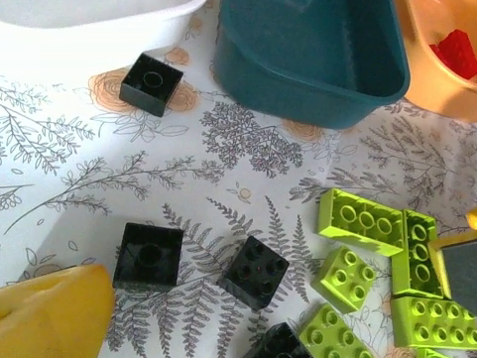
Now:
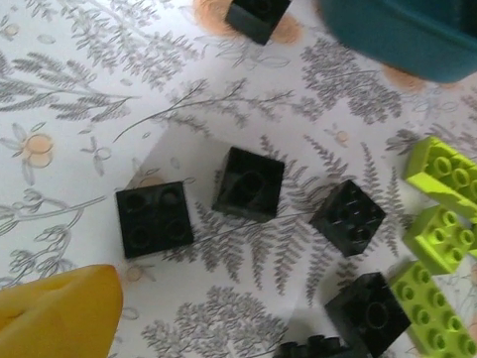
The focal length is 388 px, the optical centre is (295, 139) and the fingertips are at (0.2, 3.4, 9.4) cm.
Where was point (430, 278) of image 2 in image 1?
[340, 318]
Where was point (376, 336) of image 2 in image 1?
out of view
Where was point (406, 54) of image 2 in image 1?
[298, 110]
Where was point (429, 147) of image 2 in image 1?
[334, 198]
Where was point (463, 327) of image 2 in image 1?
out of view
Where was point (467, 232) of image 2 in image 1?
[369, 268]
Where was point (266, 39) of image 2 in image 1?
[162, 110]
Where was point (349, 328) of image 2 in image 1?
out of view
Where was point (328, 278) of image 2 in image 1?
[239, 335]
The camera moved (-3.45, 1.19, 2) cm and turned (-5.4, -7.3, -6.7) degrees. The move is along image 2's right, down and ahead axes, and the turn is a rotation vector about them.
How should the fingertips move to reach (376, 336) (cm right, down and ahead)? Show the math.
Match in image 1: out of view, so can't triangulate
Estimated depth ≈ 20.2 cm
Right of the camera = (x − centre x) × depth / focal length = (376 − 295) × 20.2 / 388 = 4.2 cm
Down from the camera = (y − centre y) × depth / focal length = (336 − 139) × 20.2 / 388 = 10.3 cm
Offset = (right, down, depth) − fingertips = (4.2, 10.3, 20.2) − (0.2, 3.4, 9.4) = (4.0, 6.9, 10.8) cm
Between the fingers? no
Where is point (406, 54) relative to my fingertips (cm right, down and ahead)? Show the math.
Match in image 1: (298, 110)
Lens distortion: small
With the camera's turn undone = (298, 110) rotated by (5.4, 7.3, 6.7) degrees = (354, 76)
Disparity in x = 354 − 406 = -52 px
Pixels from centre = 354 − 295 = 59 px
Depth = (focal length × move right − pixels from centre × move ahead) / disparity = (388 × (-3.45) − 59 × 2) / (-52) = (-1338.6 − 118) / (-52) = -1456.6 / (-52) = 28.0 cm
Right of the camera = (x − centre x) × depth / focal length = (406 − 295) × 28.0 / 388 = 8.0 cm
Down from the camera = (y − centre y) × depth / focal length = (54 − 139) × 28.0 / 388 = -6.1 cm
Offset = (right, down, depth) − fingertips = (8.0, -6.1, 28.0) − (0.2, 3.4, 9.4) = (7.8, -9.5, 18.6) cm
Between the fingers? no
